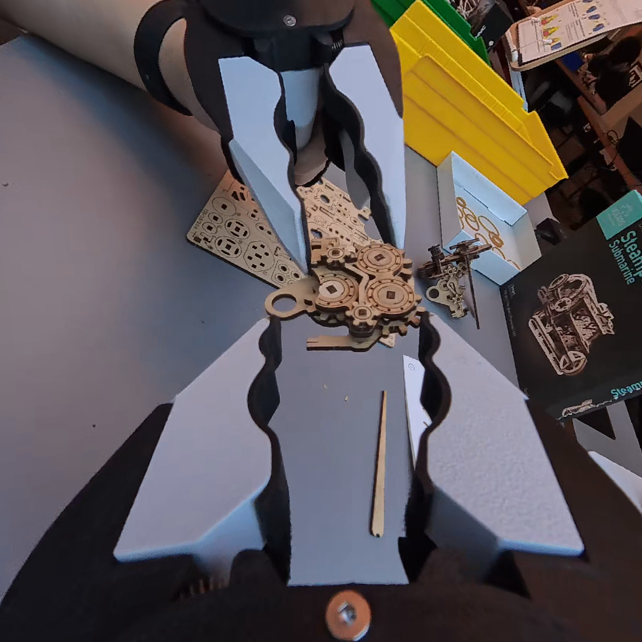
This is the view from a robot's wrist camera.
the point at (261, 394) camera depth:
101 millimetres
the point at (576, 161) depth:
2816 millimetres
distant one of the point at (14, 162), the point at (341, 348):
the point at (14, 162)
the point at (158, 540) → the point at (478, 521) length:
54 millimetres
sensor-to-point at (158, 540) distance:
63 millimetres
depth reading for the point at (478, 521):
60 millimetres
camera-to-point at (272, 484) distance:
72 millimetres
